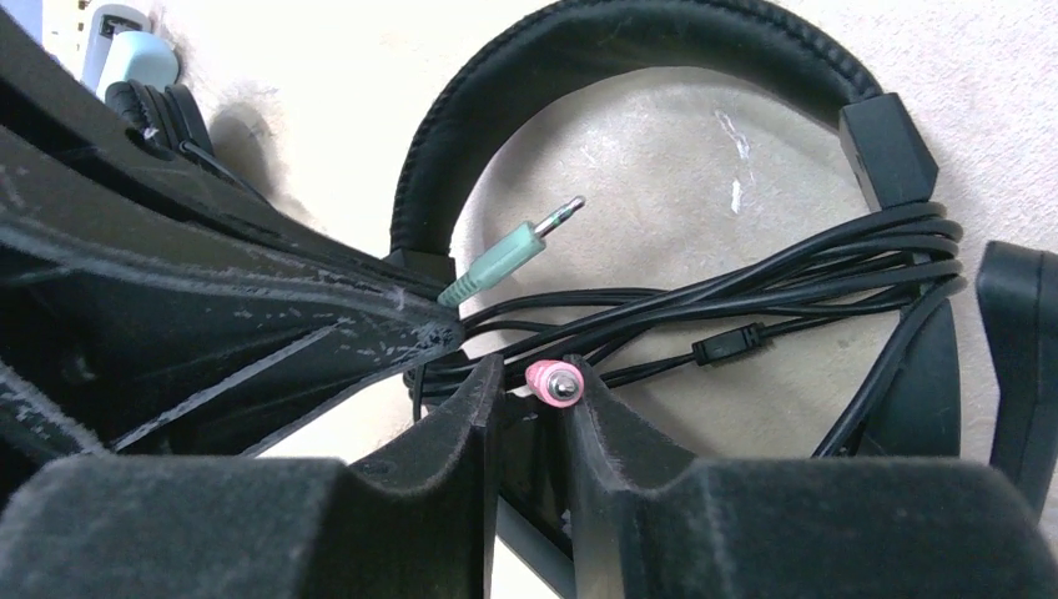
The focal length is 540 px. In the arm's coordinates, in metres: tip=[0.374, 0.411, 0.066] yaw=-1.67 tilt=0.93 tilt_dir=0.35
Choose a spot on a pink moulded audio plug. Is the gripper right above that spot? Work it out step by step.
Pink moulded audio plug: at (553, 374)
Where the gripper would land: (586, 346)
Gap right in the image ≈ 0.020 m (as if seen from straight overhead; perspective puts the point's pixel left of the landing spot)
Gap up in the image ≈ 0.004 m
Image right, in the arm's axes = (cos(yaw), sin(yaw)) = (cos(-1.67), sin(-1.67)) = (-0.099, -0.995)
Image up, in the arm's axes = (-sin(yaw), cos(yaw)) = (0.995, -0.099)
Move = gap right · image right + gap up · image up = 0.020 · (-0.099, -0.995) + 0.004 · (0.995, -0.099) = (0.002, -0.020) m
Target = tip + move = (0.374, 0.411) + (0.002, -0.020) = (0.376, 0.391) m
Length of the move = √(0.002² + (-0.020)²) = 0.02010 m
Lined up (within 0.02 m)? 0.02010 ≥ 0.02, so no
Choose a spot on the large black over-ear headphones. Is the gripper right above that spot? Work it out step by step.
Large black over-ear headphones: at (585, 40)
Where the gripper would land: (586, 346)
Gap right in the image ≈ 0.006 m
Gap up in the image ≈ 0.091 m
Image right, in the arm's axes = (cos(yaw), sin(yaw)) = (cos(-1.67), sin(-1.67)) = (-0.099, -0.995)
Image up, in the arm's axes = (-sin(yaw), cos(yaw)) = (0.995, -0.099)
Move = gap right · image right + gap up · image up = 0.006 · (-0.099, -0.995) + 0.091 · (0.995, -0.099) = (0.090, -0.015) m
Target = tip + move = (0.374, 0.411) + (0.090, -0.015) = (0.464, 0.396) m
Length of the move = √(0.090² + (-0.015)²) = 0.091 m
Lined up (within 0.02 m)? 0.091 ≥ 0.02, so no
